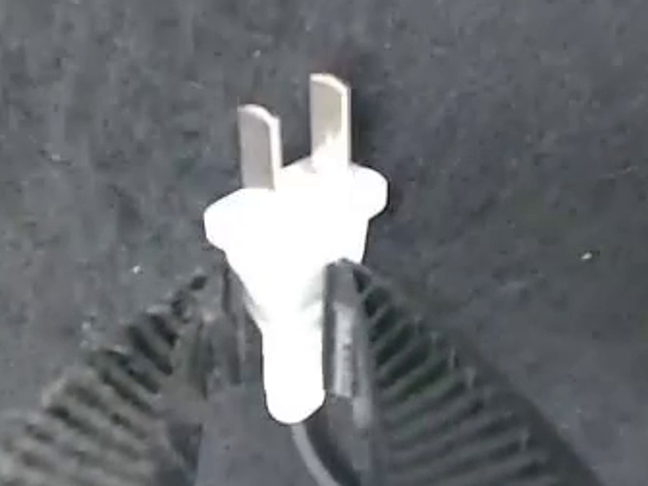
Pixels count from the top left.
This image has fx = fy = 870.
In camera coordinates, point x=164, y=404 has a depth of 0.098 meters.
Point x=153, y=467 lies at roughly 0.091 meters from the camera.
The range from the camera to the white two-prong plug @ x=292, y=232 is 0.115 meters.
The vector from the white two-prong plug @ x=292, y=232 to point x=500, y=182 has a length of 0.032 meters.
